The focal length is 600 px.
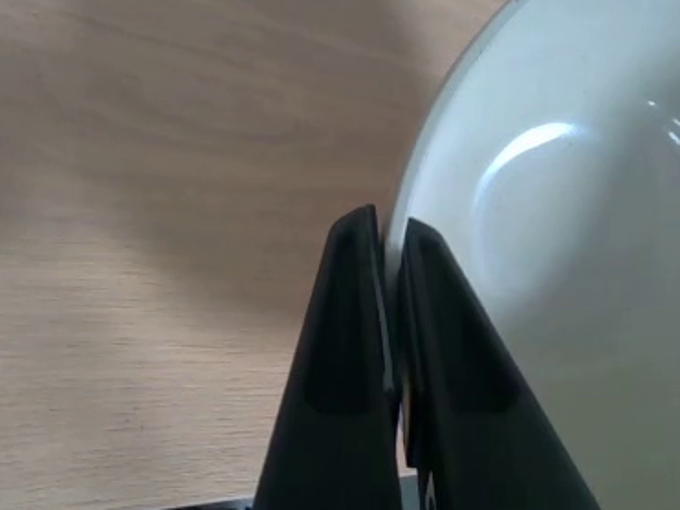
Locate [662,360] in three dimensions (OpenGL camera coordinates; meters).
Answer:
(0.094, -0.031, -0.171)

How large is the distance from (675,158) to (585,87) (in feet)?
0.123

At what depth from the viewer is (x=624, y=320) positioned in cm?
17.4

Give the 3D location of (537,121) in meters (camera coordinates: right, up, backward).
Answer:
(0.053, 0.036, -0.161)

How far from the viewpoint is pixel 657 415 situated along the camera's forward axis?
0.545ft

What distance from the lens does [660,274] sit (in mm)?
174

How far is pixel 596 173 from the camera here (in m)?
0.171

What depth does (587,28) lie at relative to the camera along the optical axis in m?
0.141

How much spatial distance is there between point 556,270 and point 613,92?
0.168 feet

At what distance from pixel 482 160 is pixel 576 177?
3.2 centimetres

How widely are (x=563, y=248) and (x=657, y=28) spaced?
0.062 meters

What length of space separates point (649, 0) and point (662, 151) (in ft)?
0.154

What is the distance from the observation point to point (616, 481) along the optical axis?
0.517 ft

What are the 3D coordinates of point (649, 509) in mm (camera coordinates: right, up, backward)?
(81, -66, -153)

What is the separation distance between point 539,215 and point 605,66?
1.67 inches

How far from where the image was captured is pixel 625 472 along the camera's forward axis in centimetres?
15.9

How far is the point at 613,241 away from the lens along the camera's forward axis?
0.174m

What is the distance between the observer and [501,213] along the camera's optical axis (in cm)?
16.7
